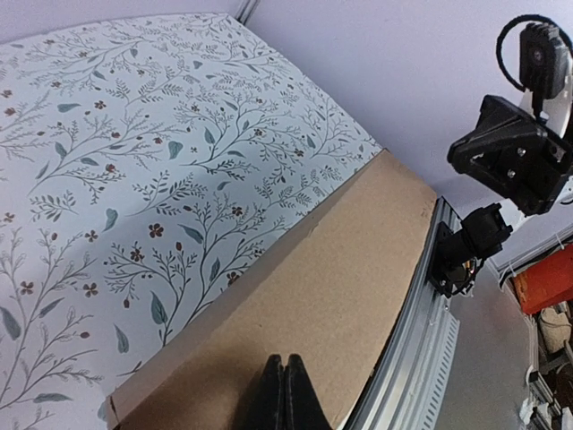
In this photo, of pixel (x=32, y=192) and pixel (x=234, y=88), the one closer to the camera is pixel (x=32, y=192).
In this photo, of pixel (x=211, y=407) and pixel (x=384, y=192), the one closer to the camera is pixel (x=211, y=407).
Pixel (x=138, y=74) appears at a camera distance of 406 mm.
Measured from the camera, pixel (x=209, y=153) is 395 mm away.
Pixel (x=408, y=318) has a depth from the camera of 417 mm.
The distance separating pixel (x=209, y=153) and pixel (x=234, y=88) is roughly 181 mm.
